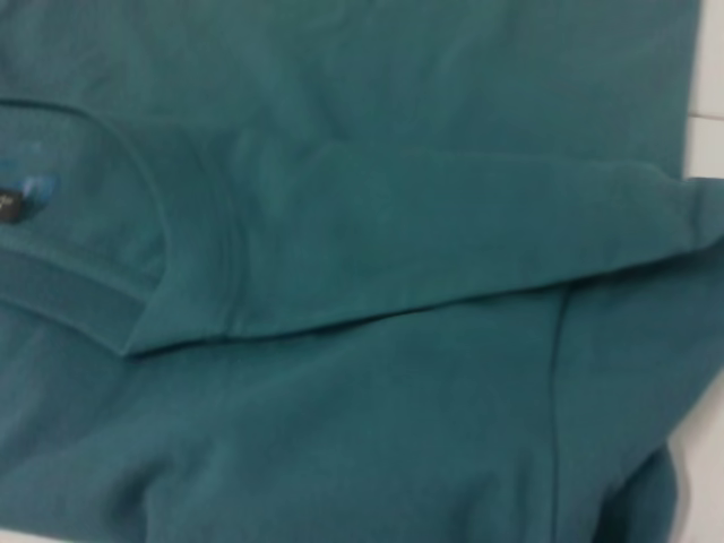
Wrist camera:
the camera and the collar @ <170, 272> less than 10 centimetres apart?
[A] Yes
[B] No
[B] No
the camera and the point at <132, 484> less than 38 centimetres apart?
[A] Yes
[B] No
[A] Yes
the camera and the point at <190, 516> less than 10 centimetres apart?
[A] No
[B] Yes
[A] No
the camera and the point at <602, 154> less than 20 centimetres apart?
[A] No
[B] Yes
[A] No
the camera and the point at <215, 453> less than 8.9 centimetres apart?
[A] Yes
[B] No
[B] No
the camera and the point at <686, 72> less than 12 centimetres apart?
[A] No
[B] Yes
[A] No
